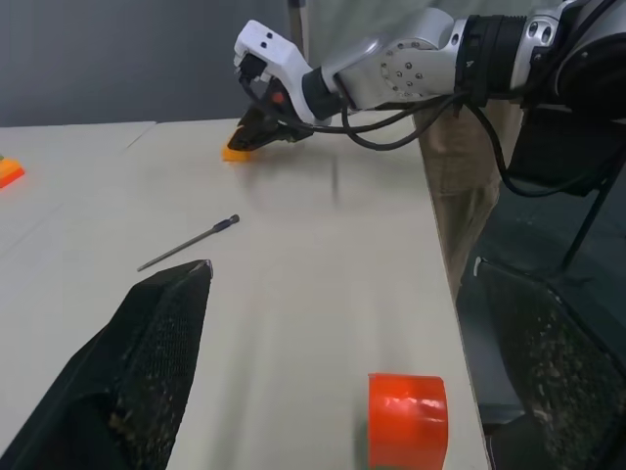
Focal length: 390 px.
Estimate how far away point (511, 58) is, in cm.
27.2
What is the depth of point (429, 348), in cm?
23.2
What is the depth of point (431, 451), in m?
0.15
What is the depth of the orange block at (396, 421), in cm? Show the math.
Physical span ≈ 3.0 cm
Endpoints: (369, 421), (447, 422)
Span in pixels = √((447 − 369)² + (422 − 421)²) = 78 px
Depth = focal length × physical span / span in pixels = 390 × 3.0 / 78 = 15.0 cm
